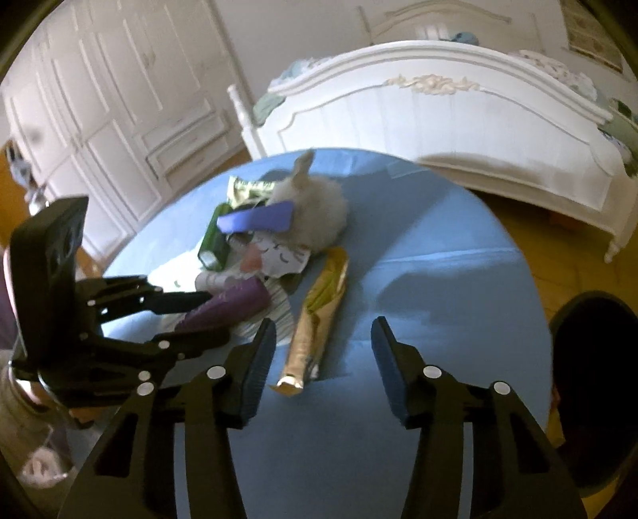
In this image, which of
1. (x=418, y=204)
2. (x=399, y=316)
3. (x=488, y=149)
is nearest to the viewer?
(x=399, y=316)

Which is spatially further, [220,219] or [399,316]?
[220,219]

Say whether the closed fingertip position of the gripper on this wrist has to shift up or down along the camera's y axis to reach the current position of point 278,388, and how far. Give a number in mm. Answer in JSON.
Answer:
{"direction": "down", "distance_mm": 37}

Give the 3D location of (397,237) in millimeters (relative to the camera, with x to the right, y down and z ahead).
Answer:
(62, -24, 193)

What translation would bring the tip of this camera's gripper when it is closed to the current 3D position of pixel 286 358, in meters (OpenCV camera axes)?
(-0.022, 0.021, 0.017)

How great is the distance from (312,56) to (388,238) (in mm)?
2873

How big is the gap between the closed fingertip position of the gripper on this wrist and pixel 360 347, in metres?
0.03

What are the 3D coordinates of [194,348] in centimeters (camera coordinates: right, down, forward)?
(-8.2, 5.3, 13.9)

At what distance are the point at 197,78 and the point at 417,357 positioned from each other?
2.60 m

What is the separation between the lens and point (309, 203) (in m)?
0.18

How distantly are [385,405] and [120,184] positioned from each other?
2170mm

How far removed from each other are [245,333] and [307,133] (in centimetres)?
105.3

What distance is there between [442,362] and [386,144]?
0.95 metres

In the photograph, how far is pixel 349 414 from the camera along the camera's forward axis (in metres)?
0.12

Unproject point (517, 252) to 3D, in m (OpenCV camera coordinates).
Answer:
(0.154, -0.012, 0.148)

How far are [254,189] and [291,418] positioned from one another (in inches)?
9.00

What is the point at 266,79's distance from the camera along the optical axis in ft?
6.75

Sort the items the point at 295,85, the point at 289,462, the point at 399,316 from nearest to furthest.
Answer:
the point at 289,462, the point at 399,316, the point at 295,85

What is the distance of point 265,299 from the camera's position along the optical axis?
180 millimetres

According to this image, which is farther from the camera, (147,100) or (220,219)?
(147,100)

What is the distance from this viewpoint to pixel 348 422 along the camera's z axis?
4.62 inches

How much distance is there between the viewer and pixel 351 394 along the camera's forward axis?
0.13 metres

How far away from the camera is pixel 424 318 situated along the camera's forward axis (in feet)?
0.47

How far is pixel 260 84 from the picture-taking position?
208.6cm

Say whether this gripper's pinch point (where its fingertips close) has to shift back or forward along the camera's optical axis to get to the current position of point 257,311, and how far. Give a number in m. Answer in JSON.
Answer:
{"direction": "forward", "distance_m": 0.053}

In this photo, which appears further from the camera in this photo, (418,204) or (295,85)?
(295,85)

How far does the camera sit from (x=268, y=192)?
0.810 feet
